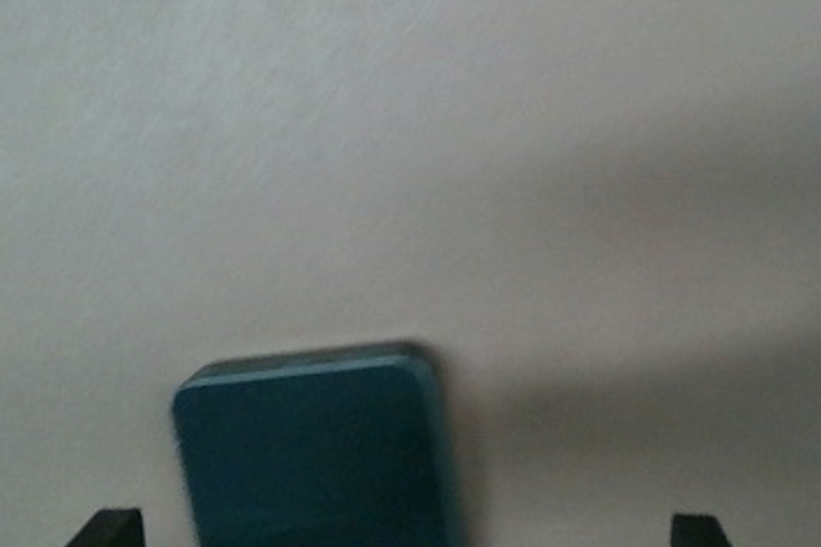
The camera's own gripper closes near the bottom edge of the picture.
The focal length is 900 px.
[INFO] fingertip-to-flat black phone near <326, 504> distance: 8.2cm.
